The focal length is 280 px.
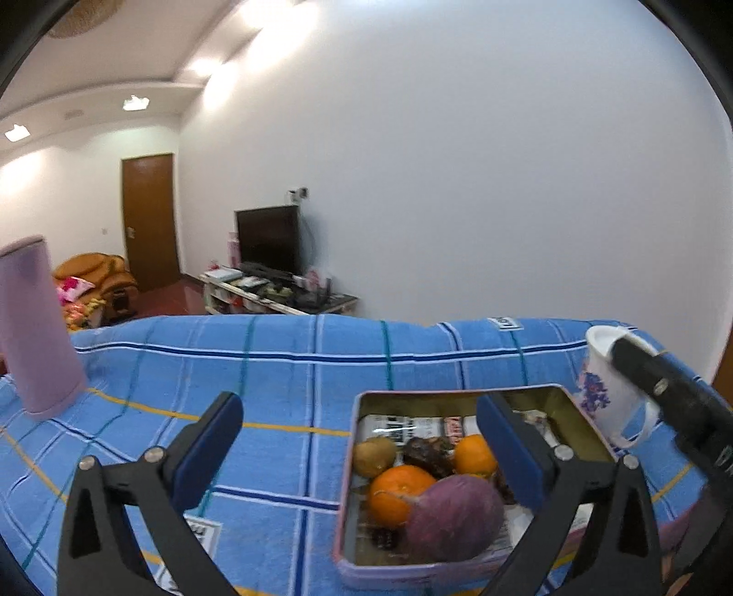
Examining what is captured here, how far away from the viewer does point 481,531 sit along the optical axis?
0.091m

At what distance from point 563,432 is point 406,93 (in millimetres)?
1467

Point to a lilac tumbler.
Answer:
(35, 330)

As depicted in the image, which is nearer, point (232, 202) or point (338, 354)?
point (338, 354)

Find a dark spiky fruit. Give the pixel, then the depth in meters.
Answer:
[426,452], 0.174 meters

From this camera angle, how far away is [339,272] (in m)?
1.663

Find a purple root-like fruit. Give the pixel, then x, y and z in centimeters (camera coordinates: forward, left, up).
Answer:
(454,518), at (9.8, -4.4, -9.4)

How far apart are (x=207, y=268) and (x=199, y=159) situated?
1.398 meters

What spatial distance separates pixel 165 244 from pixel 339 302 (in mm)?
3562

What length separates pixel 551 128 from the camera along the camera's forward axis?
72.0cm

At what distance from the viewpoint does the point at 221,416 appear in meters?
0.087

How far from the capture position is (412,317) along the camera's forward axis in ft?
4.687

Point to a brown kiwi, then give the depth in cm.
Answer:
(374, 454), 18.2 cm

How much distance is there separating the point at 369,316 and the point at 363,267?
278mm

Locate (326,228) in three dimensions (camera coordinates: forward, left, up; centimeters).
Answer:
(163.4, 19.2, 51.7)

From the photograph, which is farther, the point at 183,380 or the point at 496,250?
the point at 496,250

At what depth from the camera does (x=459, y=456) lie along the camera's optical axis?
7.04 inches

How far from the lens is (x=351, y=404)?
267 mm

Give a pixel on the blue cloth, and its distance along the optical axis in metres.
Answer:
[275,376], 0.281 metres

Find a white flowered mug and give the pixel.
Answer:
(609, 390)

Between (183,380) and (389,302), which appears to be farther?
(389,302)

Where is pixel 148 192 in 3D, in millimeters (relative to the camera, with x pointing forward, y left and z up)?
(3008, 3110, 1800)

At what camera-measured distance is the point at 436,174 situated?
1.124 meters
